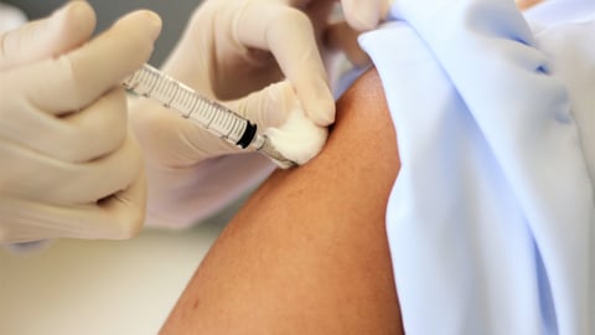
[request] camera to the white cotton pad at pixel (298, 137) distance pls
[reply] I'd say 0.471 m.
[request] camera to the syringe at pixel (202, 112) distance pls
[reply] I'd say 0.468 m.
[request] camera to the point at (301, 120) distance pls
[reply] I'd say 0.477 m.
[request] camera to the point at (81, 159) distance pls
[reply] I'd say 0.448 m.
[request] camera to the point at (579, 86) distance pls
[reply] I'd say 0.445 m.
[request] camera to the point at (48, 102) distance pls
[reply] I'd say 0.427 m.
